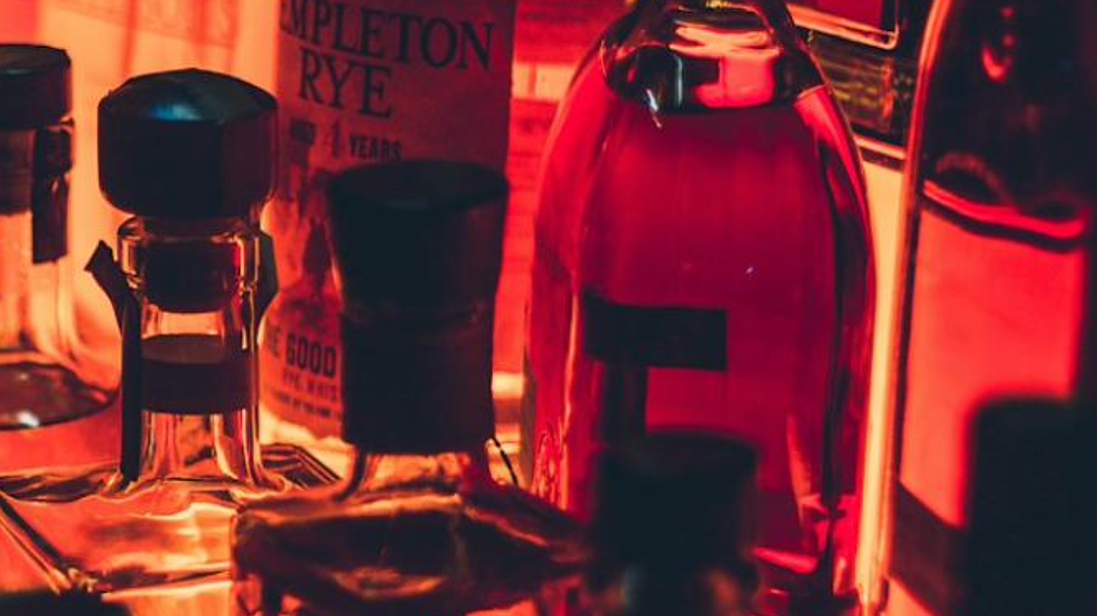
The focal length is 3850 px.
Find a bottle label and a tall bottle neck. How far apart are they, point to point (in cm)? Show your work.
Bottle label: at (366, 116), depth ≈ 99.9 cm
Tall bottle neck: at (193, 348), depth ≈ 91.4 cm
Difference across the image ≈ 7.2 cm
Depth difference = 99.9 - 91.4 = 8.5 cm
Total distance = √(difference across the image² + depth difference²) = √(7.2² + 8.5²) = 11.1 cm
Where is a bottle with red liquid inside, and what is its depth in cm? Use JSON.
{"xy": [712, 198], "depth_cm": 93.1}
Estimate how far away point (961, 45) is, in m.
0.896
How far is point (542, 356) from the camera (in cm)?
96.5
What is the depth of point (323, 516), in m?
0.871
